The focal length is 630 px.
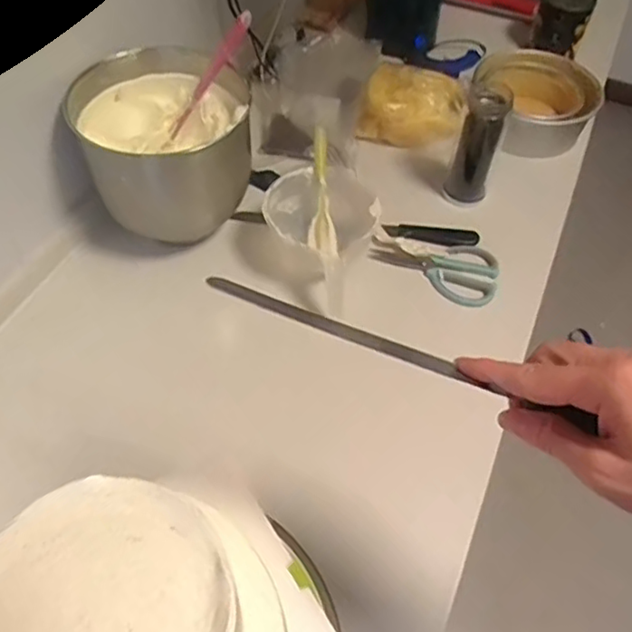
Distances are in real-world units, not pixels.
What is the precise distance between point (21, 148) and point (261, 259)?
1.106ft

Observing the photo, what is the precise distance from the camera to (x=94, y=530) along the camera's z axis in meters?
0.372

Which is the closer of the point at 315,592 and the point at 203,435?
the point at 315,592

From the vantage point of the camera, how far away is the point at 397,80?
107.6 centimetres

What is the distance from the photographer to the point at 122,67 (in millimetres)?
807

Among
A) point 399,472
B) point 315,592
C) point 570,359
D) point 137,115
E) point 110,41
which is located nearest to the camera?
point 570,359

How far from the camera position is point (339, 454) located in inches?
27.71

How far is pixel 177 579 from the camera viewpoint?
35.6 cm

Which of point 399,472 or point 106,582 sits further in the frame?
point 399,472

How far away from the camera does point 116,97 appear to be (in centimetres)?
87.2

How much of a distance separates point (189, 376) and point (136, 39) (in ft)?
2.067

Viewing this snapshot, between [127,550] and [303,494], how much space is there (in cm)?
35.8

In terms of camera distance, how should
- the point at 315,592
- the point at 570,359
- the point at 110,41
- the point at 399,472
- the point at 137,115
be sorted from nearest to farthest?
the point at 570,359, the point at 315,592, the point at 399,472, the point at 137,115, the point at 110,41

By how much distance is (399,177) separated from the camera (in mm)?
1022

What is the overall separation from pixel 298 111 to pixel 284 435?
1.905 feet

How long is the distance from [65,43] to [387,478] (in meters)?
0.843

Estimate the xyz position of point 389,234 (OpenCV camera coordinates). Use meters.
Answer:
(0.107, -0.118, 0.918)

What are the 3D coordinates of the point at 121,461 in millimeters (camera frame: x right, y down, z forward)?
(-222, 166, 722)

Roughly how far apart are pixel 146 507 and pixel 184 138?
1.929ft

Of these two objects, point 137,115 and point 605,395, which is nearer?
point 605,395

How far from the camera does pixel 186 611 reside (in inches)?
13.62

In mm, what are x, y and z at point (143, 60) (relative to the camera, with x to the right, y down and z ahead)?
(-220, -327, 808)

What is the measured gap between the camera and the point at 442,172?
101.1 centimetres
